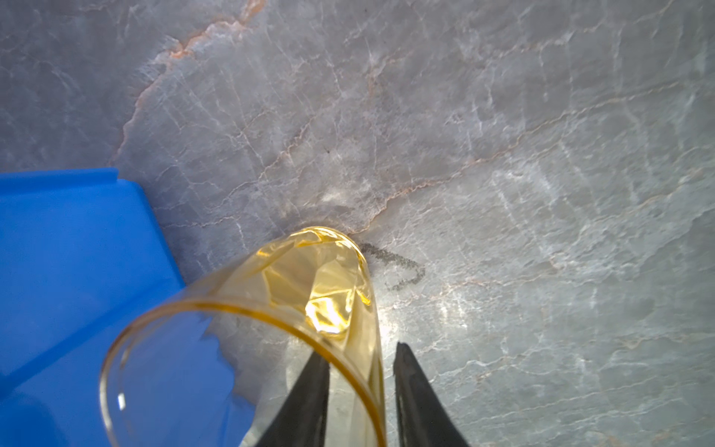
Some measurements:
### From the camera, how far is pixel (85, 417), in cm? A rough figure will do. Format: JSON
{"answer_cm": 10}

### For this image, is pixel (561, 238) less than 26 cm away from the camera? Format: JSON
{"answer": true}

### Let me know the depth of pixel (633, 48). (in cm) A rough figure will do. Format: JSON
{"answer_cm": 11}

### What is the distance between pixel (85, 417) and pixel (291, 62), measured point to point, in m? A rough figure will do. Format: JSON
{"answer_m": 0.17}

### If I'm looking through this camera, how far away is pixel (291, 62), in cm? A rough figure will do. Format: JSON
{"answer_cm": 13}

